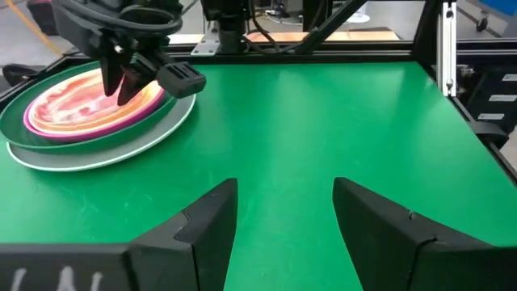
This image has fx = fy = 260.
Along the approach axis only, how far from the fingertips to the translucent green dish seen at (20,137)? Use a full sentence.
The fingertips would draw even with the translucent green dish seen at (20,137) after a forward move of 8.5 in.
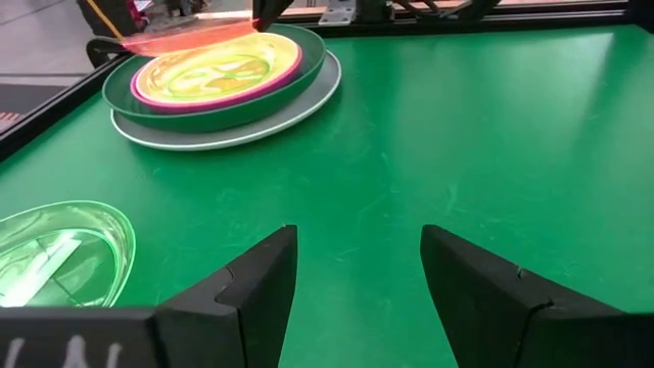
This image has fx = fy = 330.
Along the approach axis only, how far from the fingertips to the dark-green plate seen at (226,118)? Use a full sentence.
The fingertips would draw even with the dark-green plate seen at (226,118) after a forward move of 8.2 in.
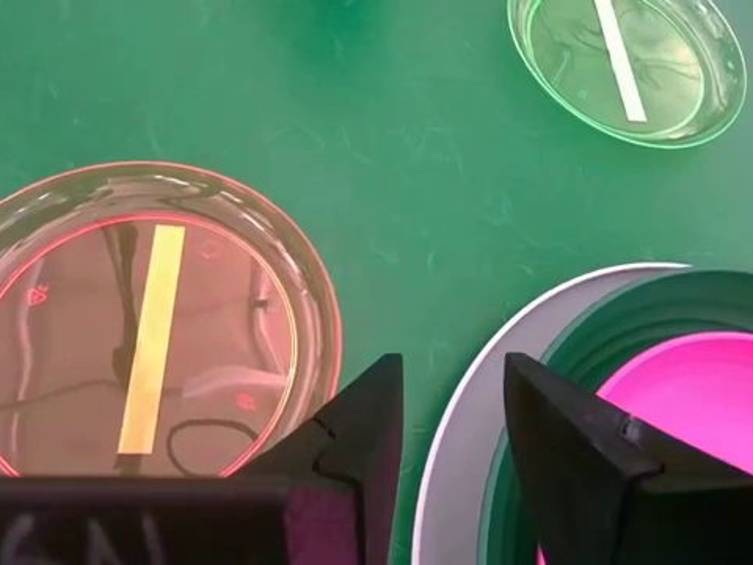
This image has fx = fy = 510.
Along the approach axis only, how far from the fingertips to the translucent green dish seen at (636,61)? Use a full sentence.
The fingertips would draw even with the translucent green dish seen at (636,61) after a forward move of 9.8 in.
